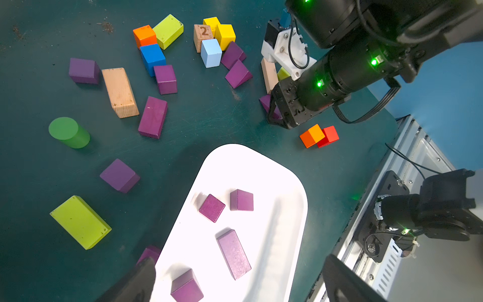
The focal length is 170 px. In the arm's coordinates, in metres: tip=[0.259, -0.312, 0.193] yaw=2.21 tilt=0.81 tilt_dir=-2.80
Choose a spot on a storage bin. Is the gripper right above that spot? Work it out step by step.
Storage bin: pixel (261, 170)
Spot straight below the gripper: (203, 233)
Error right in the image ≈ 0.084 m
Error up in the image ≈ 0.090 m
Image right, in the arm's axes = (cos(yaw), sin(yaw)) = (cos(2.21), sin(2.21)) = (-0.597, 0.803)
Image up, in the arm's axes = (-sin(yaw), cos(yaw)) = (-0.803, -0.597)
Move = error right · image right + error up · image up = 0.084 · (-0.597, 0.803) + 0.090 · (-0.803, -0.597) = (-0.122, 0.014) m
Goal = tip + move = (0.259, -0.312) + (-0.122, 0.014) = (0.137, -0.298) m
Distance to move = √((-0.122)² + 0.014²) = 0.123 m
Lined up (within 0.02 m)? 0.123 ≥ 0.02, so no
